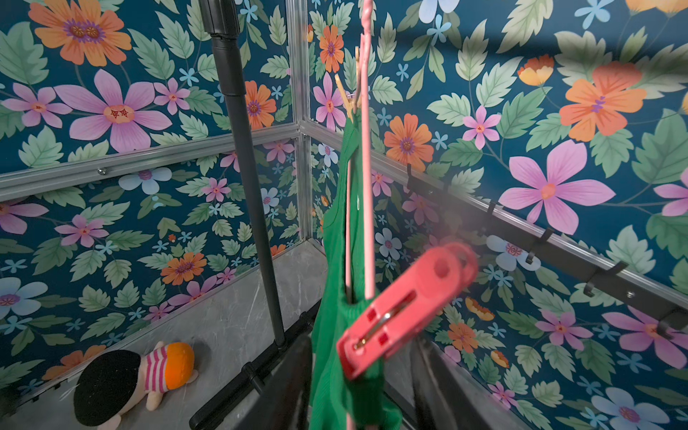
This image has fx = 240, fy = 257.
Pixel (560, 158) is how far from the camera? 34.5 centimetres.
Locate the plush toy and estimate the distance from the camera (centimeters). (148, 372), 47.6 centimetres
